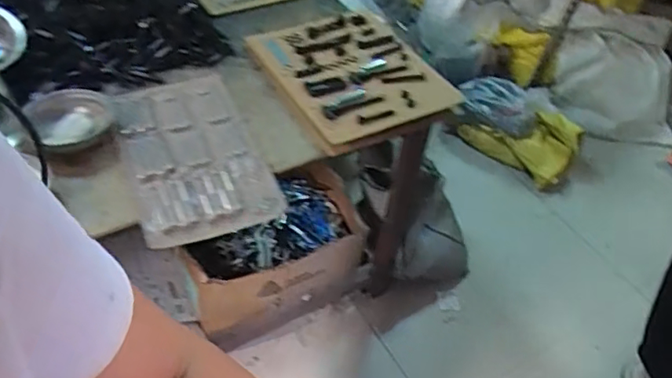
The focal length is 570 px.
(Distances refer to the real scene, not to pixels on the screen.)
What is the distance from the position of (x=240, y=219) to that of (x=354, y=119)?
0.996 ft

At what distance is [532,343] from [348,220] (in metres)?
0.653

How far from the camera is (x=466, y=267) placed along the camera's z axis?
1.819 meters

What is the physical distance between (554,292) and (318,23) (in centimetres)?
110.7

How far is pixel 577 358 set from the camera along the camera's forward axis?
5.440ft

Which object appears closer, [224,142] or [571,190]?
[224,142]

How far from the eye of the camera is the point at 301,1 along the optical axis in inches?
54.36

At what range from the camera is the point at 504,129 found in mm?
2193

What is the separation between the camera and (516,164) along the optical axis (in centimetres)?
218.8

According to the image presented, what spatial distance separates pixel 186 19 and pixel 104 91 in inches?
9.96

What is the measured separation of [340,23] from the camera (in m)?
1.315

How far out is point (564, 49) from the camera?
8.441 feet

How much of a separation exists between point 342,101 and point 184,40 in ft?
1.326

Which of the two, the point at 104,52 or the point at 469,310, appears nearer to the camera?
the point at 104,52

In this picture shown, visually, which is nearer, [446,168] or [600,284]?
[600,284]

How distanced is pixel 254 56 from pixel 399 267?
2.405ft

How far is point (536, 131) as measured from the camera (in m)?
2.150

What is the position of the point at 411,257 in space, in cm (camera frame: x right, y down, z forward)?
(21.0, 19.0, 158.9)

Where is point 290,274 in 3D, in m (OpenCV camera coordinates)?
(-0.117, 0.217, 1.460)

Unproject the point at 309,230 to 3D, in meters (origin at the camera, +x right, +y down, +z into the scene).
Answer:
(-0.075, 0.120, 1.631)

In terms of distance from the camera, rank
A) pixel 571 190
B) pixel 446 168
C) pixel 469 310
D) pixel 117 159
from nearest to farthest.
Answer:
1. pixel 117 159
2. pixel 469 310
3. pixel 446 168
4. pixel 571 190

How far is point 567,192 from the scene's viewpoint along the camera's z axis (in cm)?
236.9

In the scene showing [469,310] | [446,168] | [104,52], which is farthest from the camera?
[446,168]
